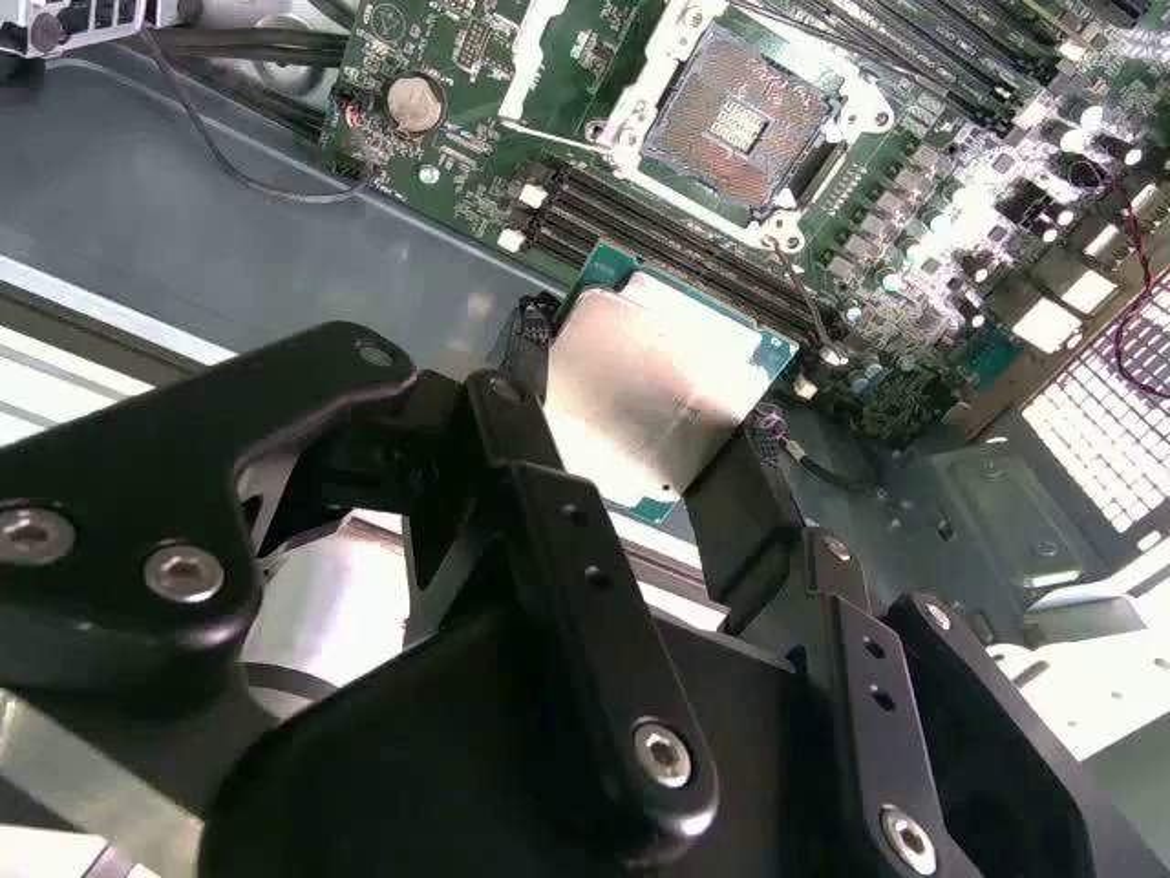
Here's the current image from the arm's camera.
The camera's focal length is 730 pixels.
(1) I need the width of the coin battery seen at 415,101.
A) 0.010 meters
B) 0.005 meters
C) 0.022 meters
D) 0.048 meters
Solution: C)
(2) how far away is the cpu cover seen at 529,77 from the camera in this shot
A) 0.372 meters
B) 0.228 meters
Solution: B)
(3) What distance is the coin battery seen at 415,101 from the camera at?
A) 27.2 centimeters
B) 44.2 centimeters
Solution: A)
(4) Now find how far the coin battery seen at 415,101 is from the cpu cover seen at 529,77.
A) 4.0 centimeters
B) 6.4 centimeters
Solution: B)
